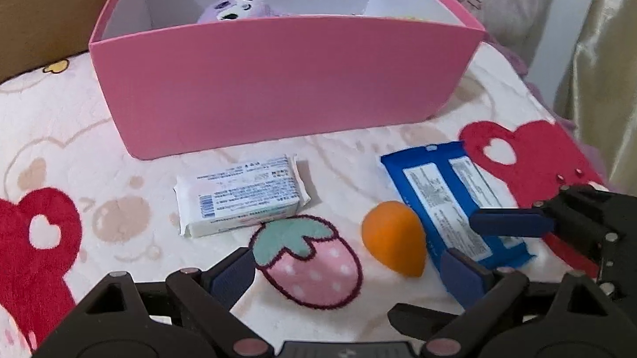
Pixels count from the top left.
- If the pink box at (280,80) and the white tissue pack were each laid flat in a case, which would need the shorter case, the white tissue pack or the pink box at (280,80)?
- The white tissue pack
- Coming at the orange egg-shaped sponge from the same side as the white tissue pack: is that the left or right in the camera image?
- Left
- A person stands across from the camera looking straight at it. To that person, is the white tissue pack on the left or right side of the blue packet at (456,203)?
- Right
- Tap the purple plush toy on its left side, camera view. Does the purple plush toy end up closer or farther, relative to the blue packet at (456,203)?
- Closer
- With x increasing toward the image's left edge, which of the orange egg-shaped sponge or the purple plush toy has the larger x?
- The purple plush toy
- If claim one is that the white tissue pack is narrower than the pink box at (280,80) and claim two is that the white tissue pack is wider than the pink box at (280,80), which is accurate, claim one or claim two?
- Claim one
